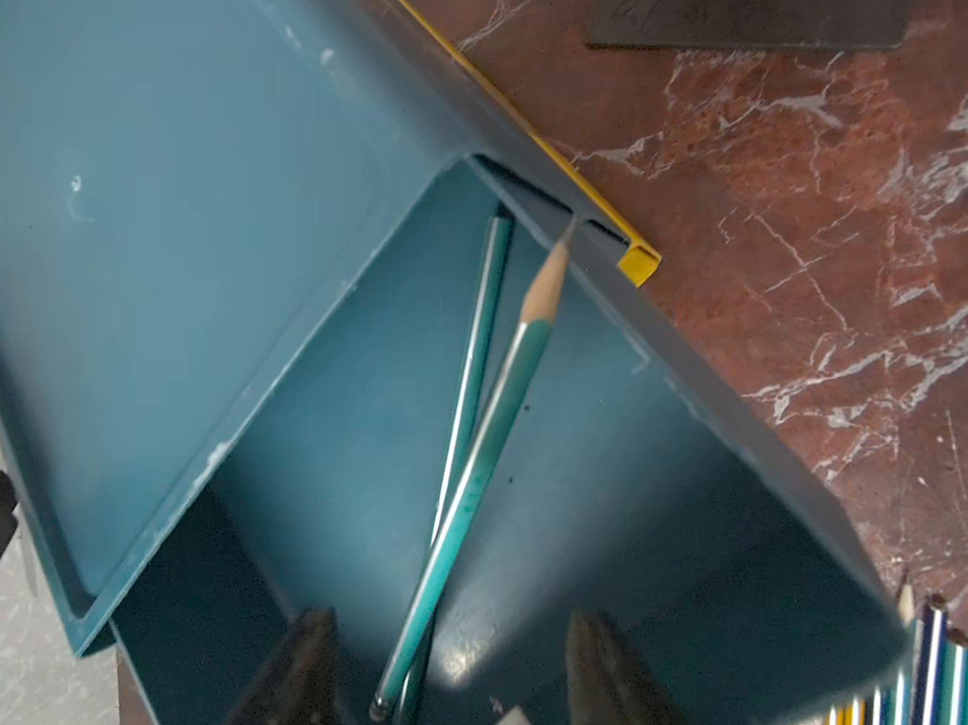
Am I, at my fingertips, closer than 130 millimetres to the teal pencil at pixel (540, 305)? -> yes
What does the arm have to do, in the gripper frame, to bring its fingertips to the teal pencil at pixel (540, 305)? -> right 15 millimetres, then up 47 millimetres, then forward 27 millimetres
